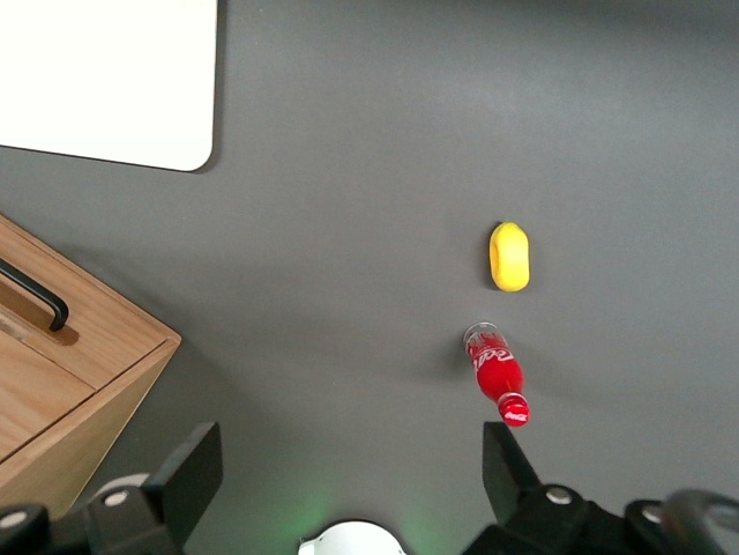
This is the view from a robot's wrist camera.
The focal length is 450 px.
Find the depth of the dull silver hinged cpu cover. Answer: I don't see any dull silver hinged cpu cover in this image.
Where in the image do you see the coke bottle, and how far from the camera (in m)? Answer: (498, 377), 0.476m
